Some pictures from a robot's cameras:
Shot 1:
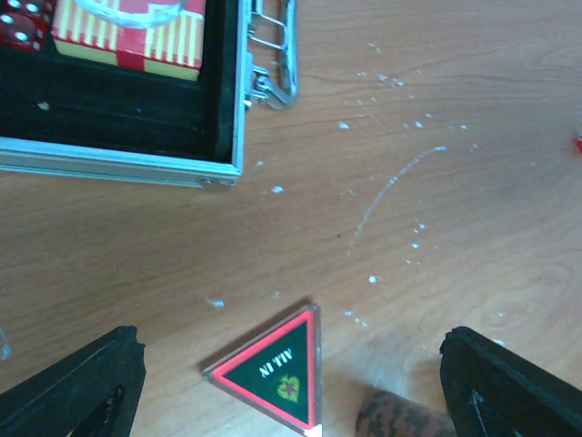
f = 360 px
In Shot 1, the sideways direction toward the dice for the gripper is left.
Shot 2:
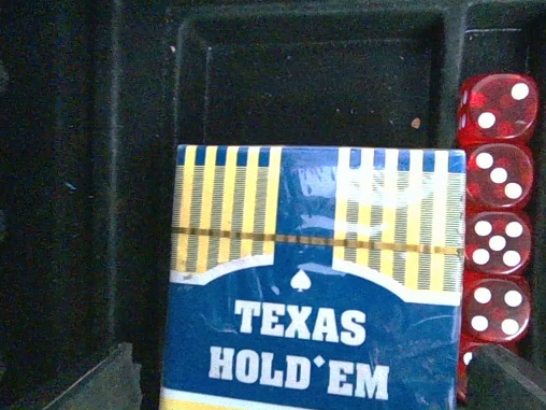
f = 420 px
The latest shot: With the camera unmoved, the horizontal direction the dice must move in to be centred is left.
